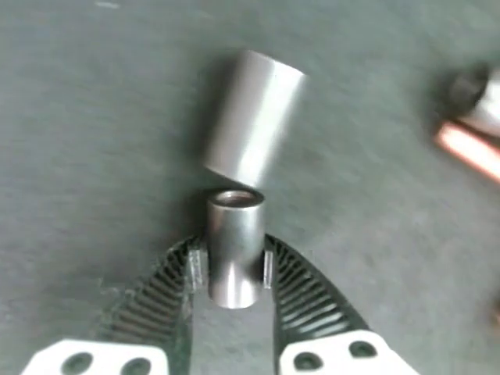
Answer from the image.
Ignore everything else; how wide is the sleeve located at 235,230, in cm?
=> 1.9 centimeters.
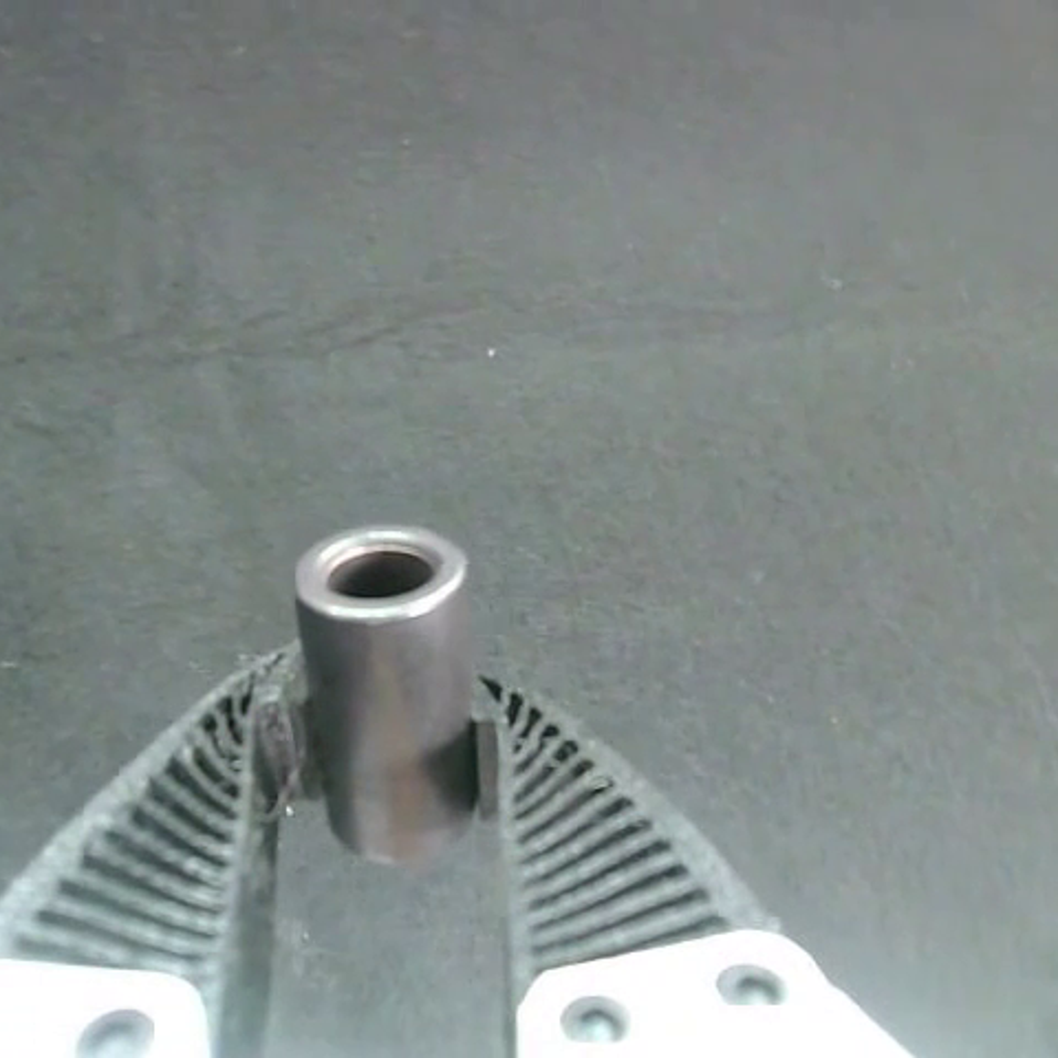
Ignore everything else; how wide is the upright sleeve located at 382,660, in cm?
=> 2.0 centimeters.
